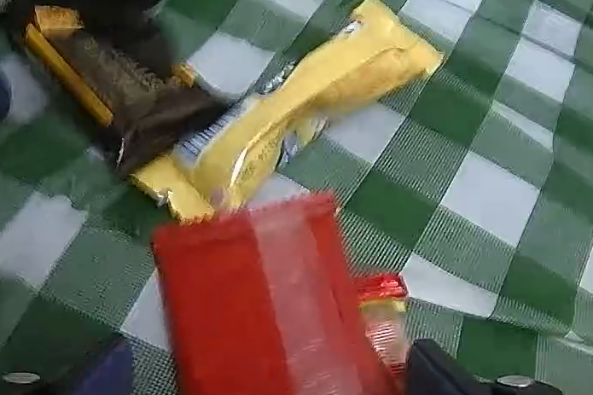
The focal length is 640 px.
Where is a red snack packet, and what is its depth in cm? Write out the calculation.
Location: (277, 365)
Edge pixels: (173, 349), (361, 318)
Size in the image = sqrt((361 - 173)**2 + (349 - 318)**2) = 191 px
True size ~ 4.6 cm
Distance = focal length * true size / size in the image = 640 * 4.6 / 191 = 15.4 cm
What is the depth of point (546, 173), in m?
0.23
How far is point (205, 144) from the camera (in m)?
0.19
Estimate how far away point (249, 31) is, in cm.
25.7
